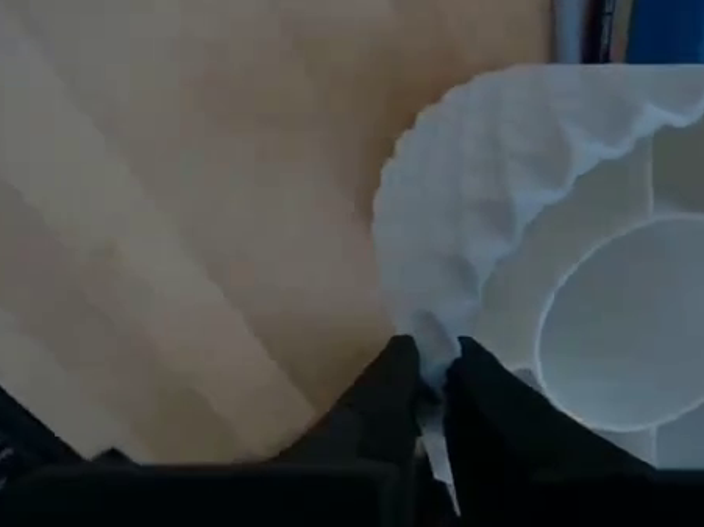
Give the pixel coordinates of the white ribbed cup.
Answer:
(629, 300)

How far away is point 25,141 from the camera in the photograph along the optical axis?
197 mm

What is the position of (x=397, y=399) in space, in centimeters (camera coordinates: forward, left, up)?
(7.3, -0.7, -2.0)

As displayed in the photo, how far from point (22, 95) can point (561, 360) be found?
8.34 inches

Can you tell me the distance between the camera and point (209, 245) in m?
0.22

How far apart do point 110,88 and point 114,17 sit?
2.5 centimetres

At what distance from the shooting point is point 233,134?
8.07 inches

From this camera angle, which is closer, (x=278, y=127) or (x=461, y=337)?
(x=461, y=337)

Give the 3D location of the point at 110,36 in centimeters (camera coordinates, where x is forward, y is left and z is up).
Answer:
(18.8, 8.7, 8.2)

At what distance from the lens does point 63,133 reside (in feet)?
0.65

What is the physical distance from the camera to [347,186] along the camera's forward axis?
21.7 centimetres

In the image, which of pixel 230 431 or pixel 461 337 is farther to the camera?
pixel 230 431

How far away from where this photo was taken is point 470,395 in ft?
0.25

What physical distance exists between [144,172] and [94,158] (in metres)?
0.02

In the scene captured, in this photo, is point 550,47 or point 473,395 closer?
point 473,395

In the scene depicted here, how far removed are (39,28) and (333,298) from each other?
0.495 feet

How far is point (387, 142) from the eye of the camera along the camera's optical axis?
0.700 ft

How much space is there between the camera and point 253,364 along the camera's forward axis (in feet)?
0.79
